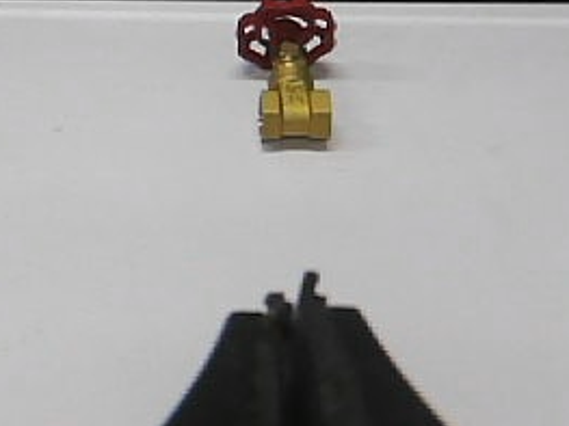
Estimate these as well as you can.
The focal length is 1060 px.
Operator: How far is the surface at column 518, row 247 from the surface at column 416, row 150? Tell me briefly.
Robot: Somewhere around 7.7 centimeters.
Operator: Say the depth of the surface at column 228, row 305. Tell me briefly.
Robot: Looks like 44.3 centimeters.
Operator: What's the depth to the surface at column 446, row 7? Tell me briefly.
Robot: 62.4 centimeters from the camera.
